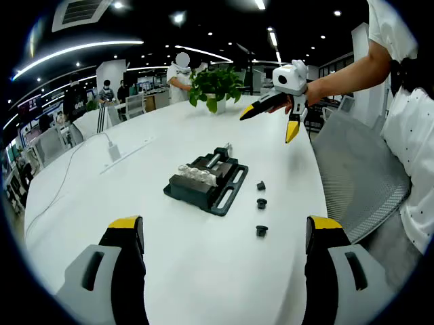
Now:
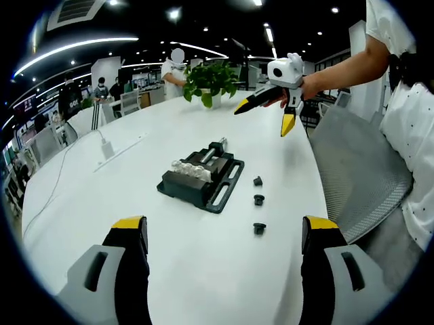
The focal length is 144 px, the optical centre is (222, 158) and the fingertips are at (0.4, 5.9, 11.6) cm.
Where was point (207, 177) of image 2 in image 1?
[212, 181]
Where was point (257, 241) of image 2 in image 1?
[259, 244]
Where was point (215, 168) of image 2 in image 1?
[220, 172]
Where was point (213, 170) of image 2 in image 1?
[218, 174]
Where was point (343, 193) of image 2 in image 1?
[344, 196]
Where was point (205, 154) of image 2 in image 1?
[211, 159]
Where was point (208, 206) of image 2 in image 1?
[213, 209]
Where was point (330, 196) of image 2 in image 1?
[331, 200]
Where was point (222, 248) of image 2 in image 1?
[225, 249]
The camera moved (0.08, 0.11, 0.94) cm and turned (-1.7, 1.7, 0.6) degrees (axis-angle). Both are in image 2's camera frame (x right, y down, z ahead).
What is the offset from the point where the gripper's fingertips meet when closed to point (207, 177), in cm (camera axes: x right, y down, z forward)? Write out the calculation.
Match in image 1: (212, 181)
Lens distortion: small
Corrected for the turn = (212, 181) rotated by (1.7, -1.7, -0.6) degrees = (208, 177)
Shift in x = 208 - 207 = 1 px, too small to triangulate
Depth ~ 23.5 cm
Right of the camera = (x - centre x) * depth / focal length = (207 - 222) * 23.5 / 144 = -2.4 cm
Down from the camera = (y - centre y) * depth / focal length = (177 - 158) * 23.5 / 144 = 3.1 cm
From the fingertips = (right, down, depth) - fingertips = (-2.4, 3.1, 23.5) - (0.4, 5.9, 11.6) = (-2.8, -2.8, 11.9) cm
If I closed now, would that point be between the fingertips? no
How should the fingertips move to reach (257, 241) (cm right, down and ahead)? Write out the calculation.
Match in image 1: (259, 244)
Lens distortion: too large to triangulate
Depth ~ 16.9 cm
Right of the camera ~ 4.9 cm
Down from the camera ~ 11.6 cm
From the fingertips = (right, down, depth) - fingertips = (4.9, 11.6, 16.9) - (0.4, 5.9, 11.6) = (4.5, 5.7, 5.3) cm
If I closed now, would that point be between the fingertips? no
